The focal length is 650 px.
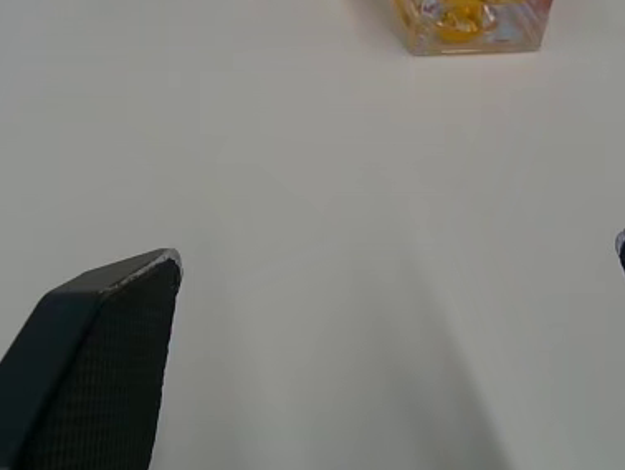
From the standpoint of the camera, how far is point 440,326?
167 mm

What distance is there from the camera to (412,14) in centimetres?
24.4

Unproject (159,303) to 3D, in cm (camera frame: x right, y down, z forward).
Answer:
(-2.2, 0.9, 9.3)

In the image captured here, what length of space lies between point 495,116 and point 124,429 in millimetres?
182

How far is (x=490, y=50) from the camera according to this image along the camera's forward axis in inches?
9.76

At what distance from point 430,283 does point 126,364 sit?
11.1 centimetres

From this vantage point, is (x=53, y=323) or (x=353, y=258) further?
(x=353, y=258)

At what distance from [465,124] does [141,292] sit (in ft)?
0.529

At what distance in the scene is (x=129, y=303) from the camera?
0.082 metres

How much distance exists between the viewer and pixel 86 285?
0.080m

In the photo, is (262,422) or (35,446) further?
(262,422)

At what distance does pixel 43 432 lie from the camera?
61 mm

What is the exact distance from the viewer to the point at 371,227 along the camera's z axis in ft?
0.619

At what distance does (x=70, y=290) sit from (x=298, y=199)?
0.396ft

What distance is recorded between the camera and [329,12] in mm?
268

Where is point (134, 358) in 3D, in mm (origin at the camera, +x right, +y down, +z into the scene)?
(-22, 15, 82)

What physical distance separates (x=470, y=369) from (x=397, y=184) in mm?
65

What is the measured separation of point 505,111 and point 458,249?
0.070 meters

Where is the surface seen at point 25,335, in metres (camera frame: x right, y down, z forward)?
(-0.031, 0.011, 0.071)

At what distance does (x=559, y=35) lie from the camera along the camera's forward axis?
262 millimetres
